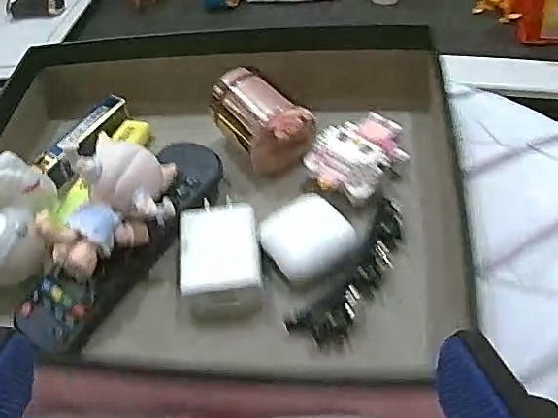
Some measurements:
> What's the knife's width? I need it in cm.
Not in this picture.
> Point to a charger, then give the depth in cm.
x=219, y=263, 29.3 cm
